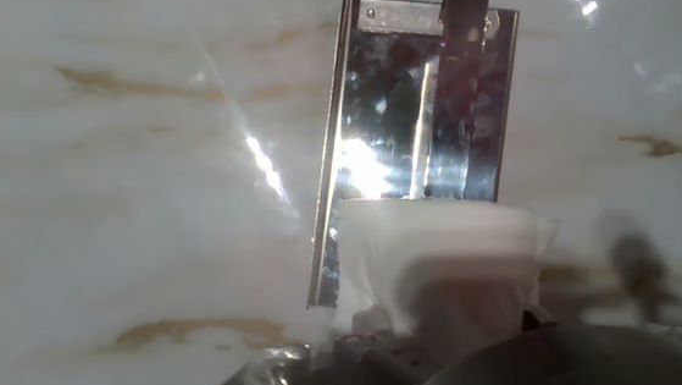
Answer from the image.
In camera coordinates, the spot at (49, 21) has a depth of 318 mm.
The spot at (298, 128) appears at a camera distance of 318 mm.
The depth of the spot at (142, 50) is 318 mm.
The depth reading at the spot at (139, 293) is 310 mm.
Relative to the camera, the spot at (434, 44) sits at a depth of 317 mm.
